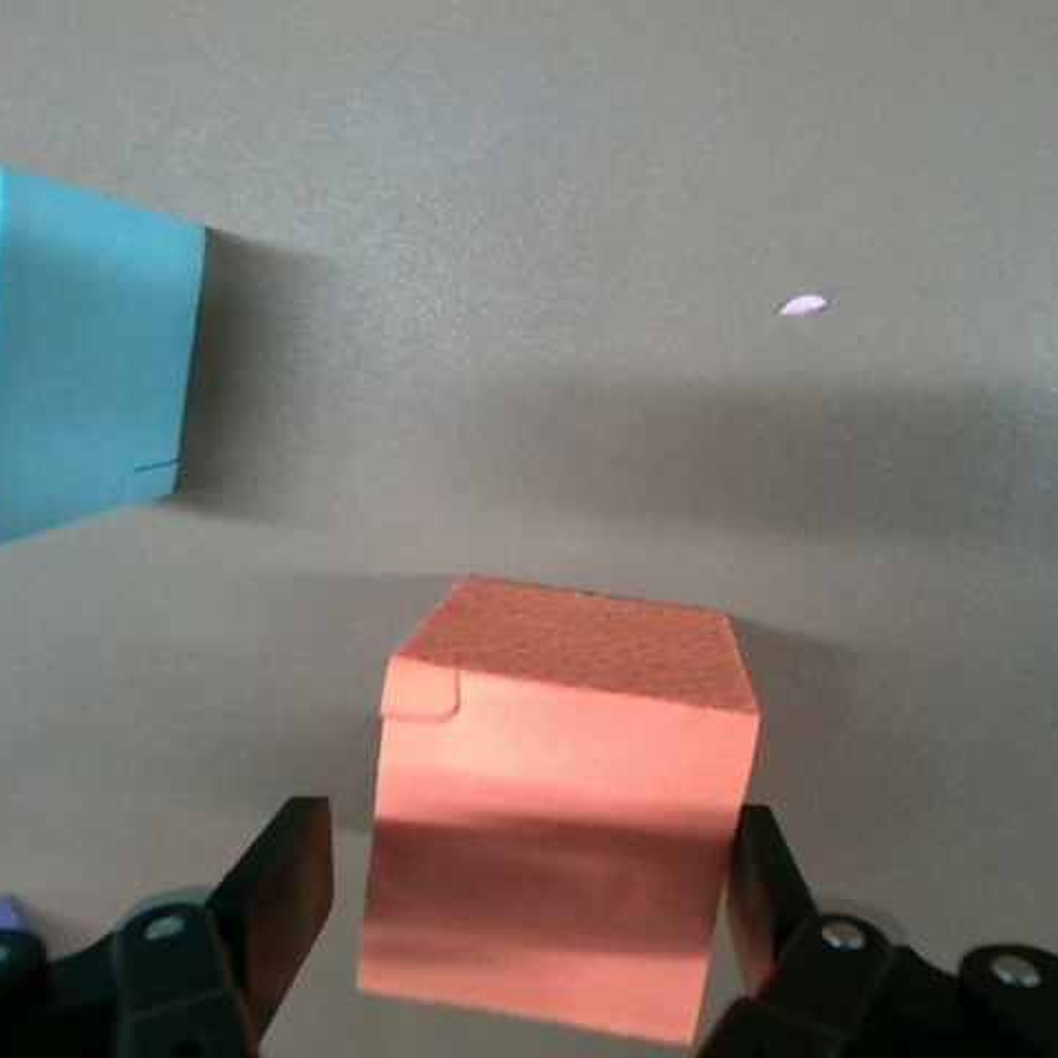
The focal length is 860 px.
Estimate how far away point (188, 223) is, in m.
0.175
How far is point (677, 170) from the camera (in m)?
0.173
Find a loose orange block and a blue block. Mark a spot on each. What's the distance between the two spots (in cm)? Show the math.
Loose orange block: pixel (556, 829), depth ≈ 13.9 cm
Blue block: pixel (14, 353), depth ≈ 13.3 cm
Difference across the image ≈ 11.5 cm
Depth difference = 13.9 - 13.3 = 0.6 cm
Straight-line distance = √(difference across the image² + depth difference²) = √(11.5² + 0.6²) = 11.5 cm
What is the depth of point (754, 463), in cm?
18.4
